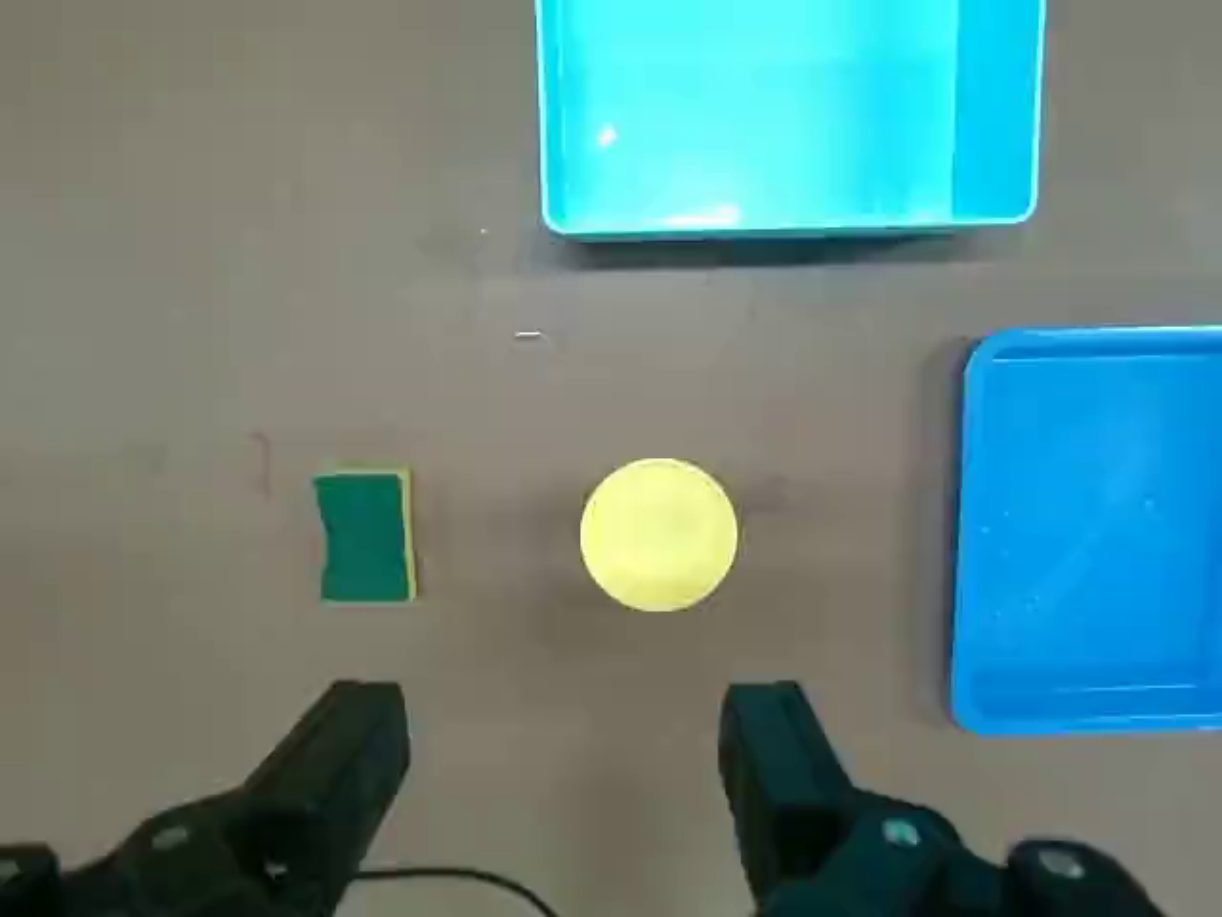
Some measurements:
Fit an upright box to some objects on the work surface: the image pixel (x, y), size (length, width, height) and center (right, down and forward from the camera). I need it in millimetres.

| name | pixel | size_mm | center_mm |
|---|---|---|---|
| yellow round disc | [659, 533] | [114, 113, 42] | [36, 56, 583] |

